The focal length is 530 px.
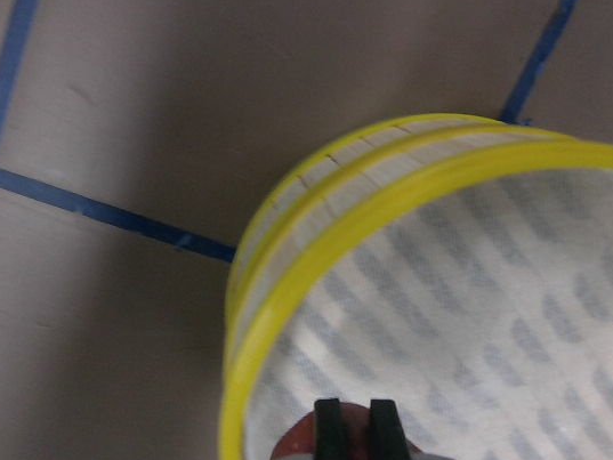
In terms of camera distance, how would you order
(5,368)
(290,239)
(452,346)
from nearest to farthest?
(290,239) < (452,346) < (5,368)

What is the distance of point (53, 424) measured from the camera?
1.028 ft

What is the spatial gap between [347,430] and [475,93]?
0.675 ft

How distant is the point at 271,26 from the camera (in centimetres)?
26.6

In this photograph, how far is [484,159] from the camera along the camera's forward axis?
0.594ft

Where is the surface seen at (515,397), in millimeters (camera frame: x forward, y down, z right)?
(234, 75, 94)

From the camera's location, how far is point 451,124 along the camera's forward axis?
0.867 feet

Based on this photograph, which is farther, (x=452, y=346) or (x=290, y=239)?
(x=452, y=346)

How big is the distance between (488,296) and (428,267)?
3.1 centimetres

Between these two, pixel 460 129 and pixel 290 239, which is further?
pixel 460 129

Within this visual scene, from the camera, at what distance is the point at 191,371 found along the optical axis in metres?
0.313

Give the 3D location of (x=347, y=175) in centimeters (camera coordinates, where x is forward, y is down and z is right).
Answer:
(21.2, -2.2, 1.6)

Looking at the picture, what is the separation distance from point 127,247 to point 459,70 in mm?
201

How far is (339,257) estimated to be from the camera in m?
0.182

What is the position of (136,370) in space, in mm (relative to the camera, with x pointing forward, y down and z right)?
(309, 82, -100)

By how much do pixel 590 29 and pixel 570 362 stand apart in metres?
0.176

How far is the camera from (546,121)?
11.53 inches

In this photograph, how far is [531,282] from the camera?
0.219 meters

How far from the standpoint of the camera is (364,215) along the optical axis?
17.9cm

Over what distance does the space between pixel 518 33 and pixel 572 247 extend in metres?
0.127

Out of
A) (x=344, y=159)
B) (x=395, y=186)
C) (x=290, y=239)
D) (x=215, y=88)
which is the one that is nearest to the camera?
(x=395, y=186)

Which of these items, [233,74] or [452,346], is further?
[233,74]

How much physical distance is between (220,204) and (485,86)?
0.155 m
